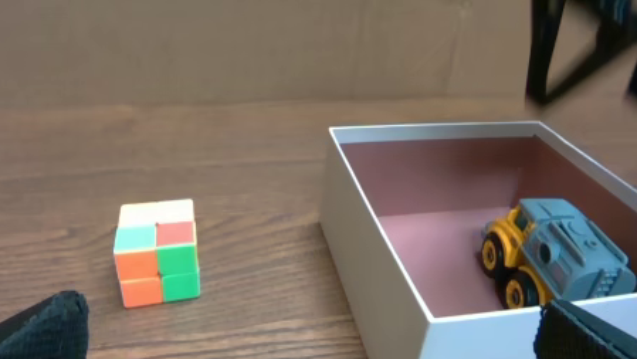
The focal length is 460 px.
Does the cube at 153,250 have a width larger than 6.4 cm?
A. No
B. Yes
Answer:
A
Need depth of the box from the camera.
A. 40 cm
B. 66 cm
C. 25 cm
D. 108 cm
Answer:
A
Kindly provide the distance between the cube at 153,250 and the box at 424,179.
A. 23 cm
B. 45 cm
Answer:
A
